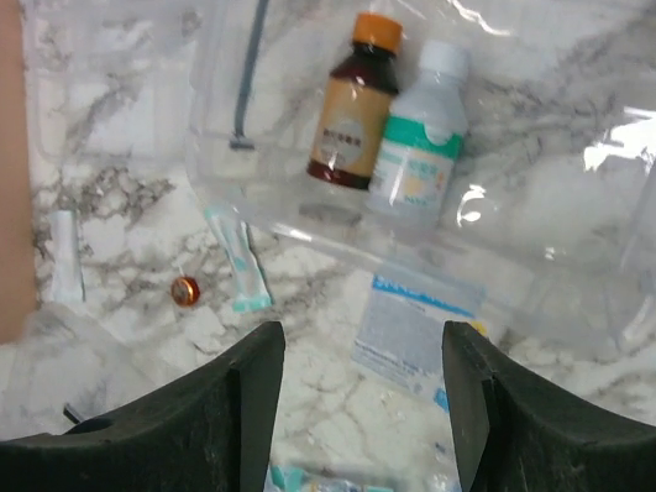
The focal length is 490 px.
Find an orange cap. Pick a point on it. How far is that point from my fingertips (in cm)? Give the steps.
Where the fingertips would meet: at (362, 329), depth ≈ 14.9 cm
Orange cap: at (378, 31), depth ≈ 27.5 cm
Ahead = object depth − fingertip depth = 27.5 − 14.9 = 12.6 cm
Right of the fingertips ≈ 0.3 cm
Down from the fingertips ≈ -15.3 cm
Distance = √(ahead² + right² + down²) = √(12.6² + 0.3² + (-15.3)²) = 19.8 cm
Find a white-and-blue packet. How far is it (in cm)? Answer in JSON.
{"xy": [414, 324], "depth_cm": 31.1}
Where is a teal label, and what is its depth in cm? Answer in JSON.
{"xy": [416, 142], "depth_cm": 26.5}
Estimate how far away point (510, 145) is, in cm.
29.0
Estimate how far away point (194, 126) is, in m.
0.381
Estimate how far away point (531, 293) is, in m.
0.297
